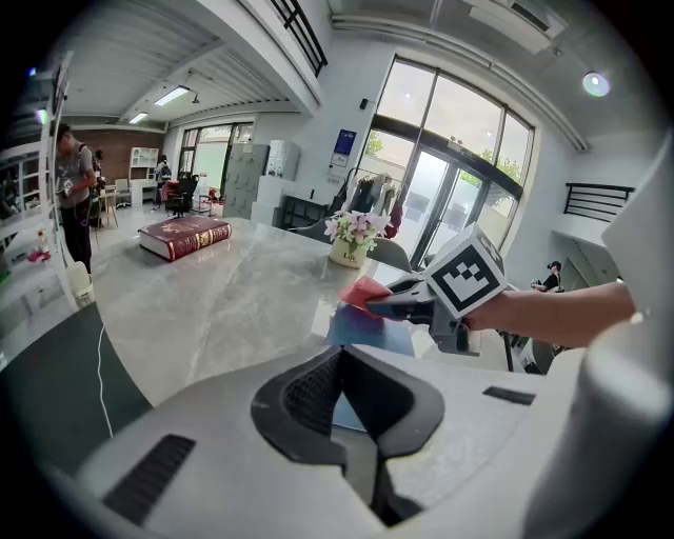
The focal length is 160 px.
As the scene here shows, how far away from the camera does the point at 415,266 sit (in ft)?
10.521

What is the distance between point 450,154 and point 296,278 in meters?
3.781

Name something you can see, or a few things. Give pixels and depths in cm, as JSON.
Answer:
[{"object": "cloth", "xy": [362, 291], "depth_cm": 25.6}]

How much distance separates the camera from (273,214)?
265.0cm

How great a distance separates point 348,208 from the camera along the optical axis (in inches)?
102.75

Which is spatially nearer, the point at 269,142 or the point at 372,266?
the point at 372,266

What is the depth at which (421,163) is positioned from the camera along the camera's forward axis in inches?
101.46

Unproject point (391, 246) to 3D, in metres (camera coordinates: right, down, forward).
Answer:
(0.300, -0.121, 0.870)

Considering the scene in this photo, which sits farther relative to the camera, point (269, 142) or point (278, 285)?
point (269, 142)

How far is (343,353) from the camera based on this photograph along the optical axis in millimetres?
99

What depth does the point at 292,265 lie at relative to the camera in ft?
1.364

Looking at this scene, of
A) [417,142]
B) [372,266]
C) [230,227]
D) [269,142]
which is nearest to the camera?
[230,227]

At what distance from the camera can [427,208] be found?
9.334 ft

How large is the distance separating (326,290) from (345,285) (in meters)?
0.062

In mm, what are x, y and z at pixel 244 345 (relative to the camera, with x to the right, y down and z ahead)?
(-122, 102, 179)

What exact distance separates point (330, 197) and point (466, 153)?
9.626ft

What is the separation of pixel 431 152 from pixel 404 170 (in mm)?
674

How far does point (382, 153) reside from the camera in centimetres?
264.5
